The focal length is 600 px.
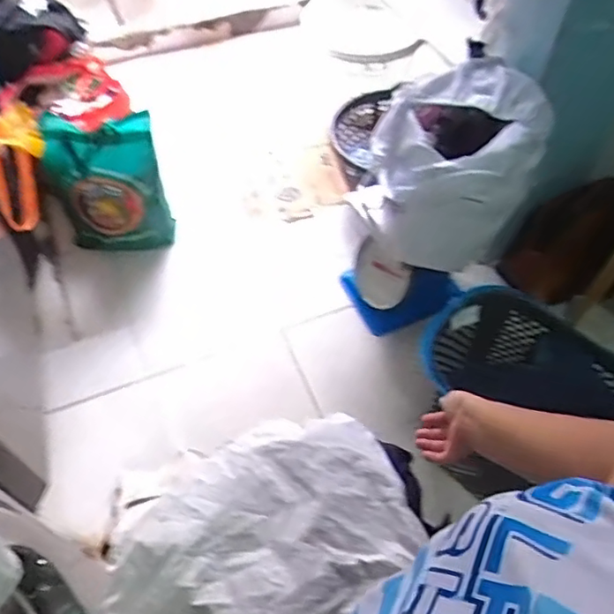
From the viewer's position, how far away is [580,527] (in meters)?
0.302

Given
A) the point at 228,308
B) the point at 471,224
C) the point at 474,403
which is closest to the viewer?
the point at 474,403

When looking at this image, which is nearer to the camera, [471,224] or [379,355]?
[471,224]

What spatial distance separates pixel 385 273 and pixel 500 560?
4.540 feet

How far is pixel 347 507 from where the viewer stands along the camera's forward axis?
3.037 ft

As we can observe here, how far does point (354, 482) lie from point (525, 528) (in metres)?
0.660

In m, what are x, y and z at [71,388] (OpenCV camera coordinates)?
(-0.646, 0.224, 1.637)

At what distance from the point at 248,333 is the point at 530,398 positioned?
83.1 cm

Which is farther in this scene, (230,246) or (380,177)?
(230,246)

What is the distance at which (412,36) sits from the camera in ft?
6.282

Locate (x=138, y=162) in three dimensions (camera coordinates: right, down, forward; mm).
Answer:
(-471, -404, 1675)

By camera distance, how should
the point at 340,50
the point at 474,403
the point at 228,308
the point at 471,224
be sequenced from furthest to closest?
the point at 340,50 > the point at 228,308 > the point at 471,224 > the point at 474,403

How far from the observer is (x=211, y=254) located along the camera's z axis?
6.250ft

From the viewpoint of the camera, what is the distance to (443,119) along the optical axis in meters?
1.324

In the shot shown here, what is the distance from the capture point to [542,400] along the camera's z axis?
1254 millimetres

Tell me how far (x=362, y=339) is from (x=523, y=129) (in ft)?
2.230

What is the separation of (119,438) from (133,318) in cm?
37.4

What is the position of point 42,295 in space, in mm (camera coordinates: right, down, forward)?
(-772, -35, 1746)

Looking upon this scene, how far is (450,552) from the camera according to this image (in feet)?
1.108

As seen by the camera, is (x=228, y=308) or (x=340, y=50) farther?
(x=340, y=50)

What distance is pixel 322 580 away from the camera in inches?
33.42

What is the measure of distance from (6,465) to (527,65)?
1.394 m

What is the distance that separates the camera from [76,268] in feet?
6.012
